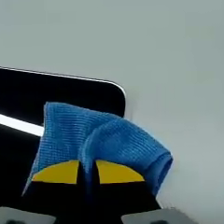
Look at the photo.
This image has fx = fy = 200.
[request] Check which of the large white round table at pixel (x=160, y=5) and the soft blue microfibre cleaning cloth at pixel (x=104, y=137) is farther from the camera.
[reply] The large white round table is further away.
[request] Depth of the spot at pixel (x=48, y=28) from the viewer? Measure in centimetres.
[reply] Depth: 19 centimetres.
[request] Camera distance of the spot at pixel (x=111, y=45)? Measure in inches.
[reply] 7 inches.
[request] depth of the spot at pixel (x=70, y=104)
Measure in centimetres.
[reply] 16 centimetres from the camera.
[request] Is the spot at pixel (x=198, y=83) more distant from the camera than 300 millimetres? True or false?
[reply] False.
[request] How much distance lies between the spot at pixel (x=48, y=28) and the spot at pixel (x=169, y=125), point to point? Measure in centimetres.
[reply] That's roughly 16 centimetres.
